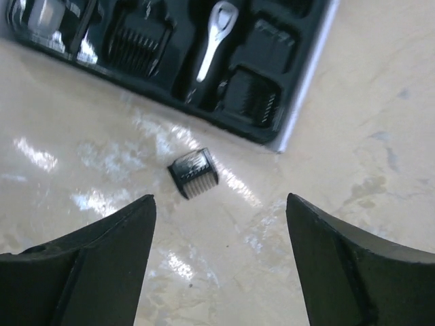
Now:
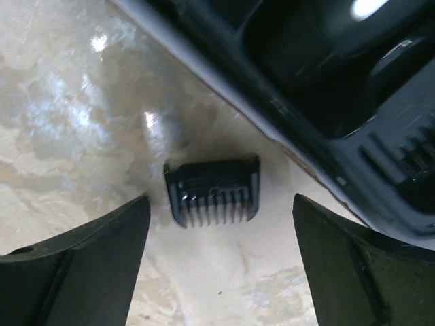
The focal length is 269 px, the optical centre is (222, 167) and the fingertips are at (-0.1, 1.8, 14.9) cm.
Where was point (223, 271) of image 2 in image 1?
[222, 226]
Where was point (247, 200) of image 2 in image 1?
[209, 169]
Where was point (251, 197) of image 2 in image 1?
[210, 167]
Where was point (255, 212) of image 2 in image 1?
[217, 176]
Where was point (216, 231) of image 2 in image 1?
[205, 197]
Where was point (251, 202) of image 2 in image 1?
[211, 170]
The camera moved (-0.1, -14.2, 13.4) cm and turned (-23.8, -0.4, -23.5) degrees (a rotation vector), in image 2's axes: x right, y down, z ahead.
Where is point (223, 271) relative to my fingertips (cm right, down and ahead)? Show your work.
In image 1: (222, 226)
Lens distortion: small
Corrected for the turn = (222, 226) rotated by (23.8, 0.4, 23.5) degrees = (223, 111)
Parallax in y = 111 - 271 = -160 px
Pixels from centre = 111 - 167 = -56 px
Depth = (focal length · move down - pixels from centre · move ahead) / parallax = (269 · (-14.2) - (-56) · 13.4) / (-160) = (-3819.8 - (-750.4)) / (-160) = -3069.4 / (-160) = 19.2 cm
Right of the camera = (x - centre x) · depth / focal length = (223 - 222) · 19.2 / 269 = 0.1 cm
Down from the camera = (y - centre y) · depth / focal length = (271 - 167) · 19.2 / 269 = 7.4 cm
Offset = (right, down, depth) - fingertips = (0.1, 7.4, 19.2) - (-0.1, 1.8, 14.9) = (0.2, 5.6, 4.3) cm
Is that point where the fingertips would close? no
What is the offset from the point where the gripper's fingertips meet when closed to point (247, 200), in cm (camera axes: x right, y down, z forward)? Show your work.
In image 1: (209, 169)
Lens distortion: small
Corrected for the turn = (209, 169) rotated by (23.8, 0.4, 23.5) degrees = (234, 48)
Parallax in y = 48 - 200 = -152 px
Pixels from centre = 48 - 167 = -119 px
Depth = (focal length · move down - pixels from centre · move ahead) / parallax = (269 · (-14.2) - (-119) · 13.4) / (-152) = (-3819.8 - (-1594.6)) / (-152) = -2225.2 / (-152) = 14.6 cm
Right of the camera = (x - centre x) · depth / focal length = (247 - 222) · 14.6 / 269 = 1.4 cm
Down from the camera = (y - centre y) · depth / focal length = (200 - 167) · 14.6 / 269 = 1.8 cm
Offset = (right, down, depth) - fingertips = (1.4, 1.8, 14.6) - (-0.1, 1.8, 14.9) = (1.5, 0.0, -0.3) cm
Is that point where the fingertips would close? yes
